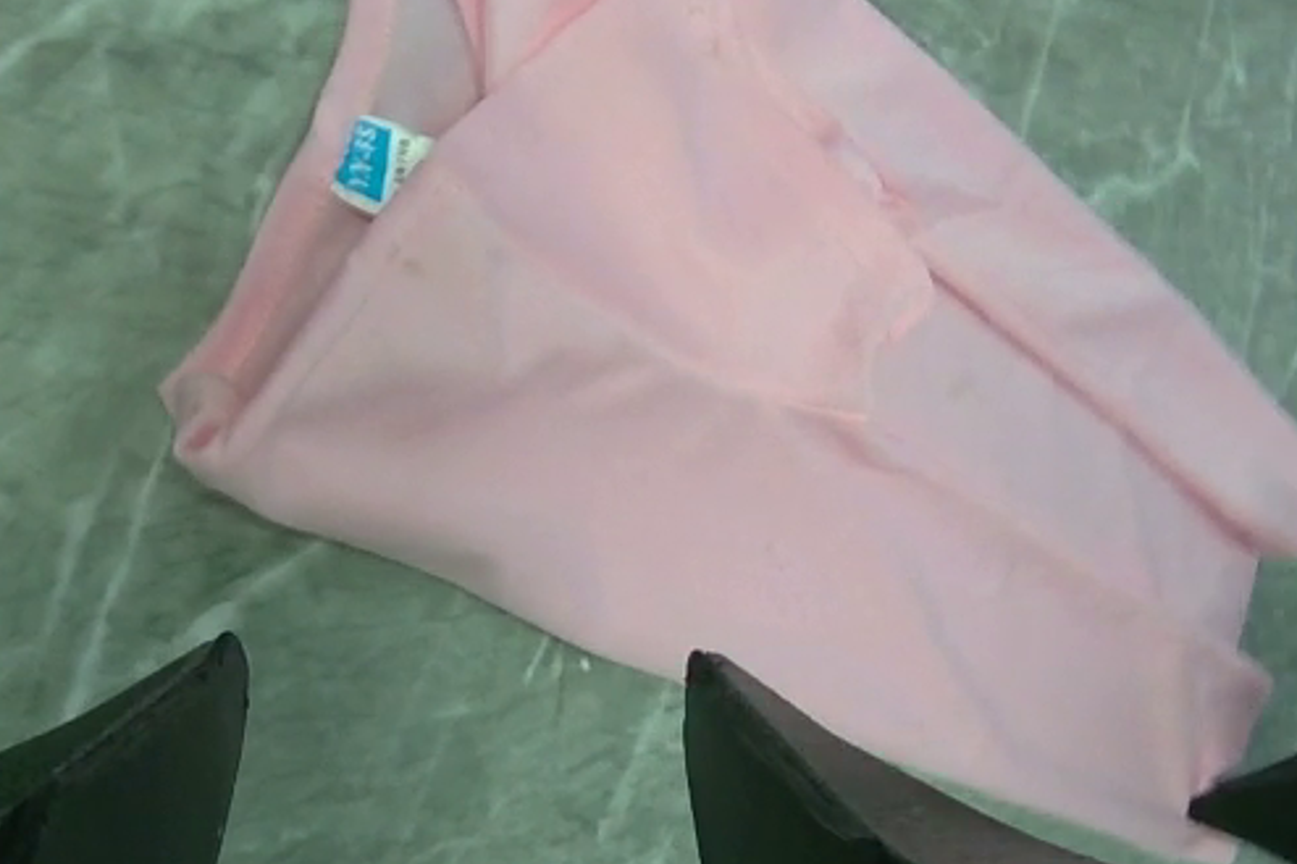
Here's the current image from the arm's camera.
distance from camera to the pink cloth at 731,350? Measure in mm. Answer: The depth is 352 millimeters.
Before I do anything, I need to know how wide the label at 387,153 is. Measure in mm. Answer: It measures about 16 millimeters.
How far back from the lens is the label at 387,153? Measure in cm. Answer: Looks like 27.2 centimeters.
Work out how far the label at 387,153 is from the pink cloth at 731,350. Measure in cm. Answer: Roughly 14.1 centimeters in a straight line.
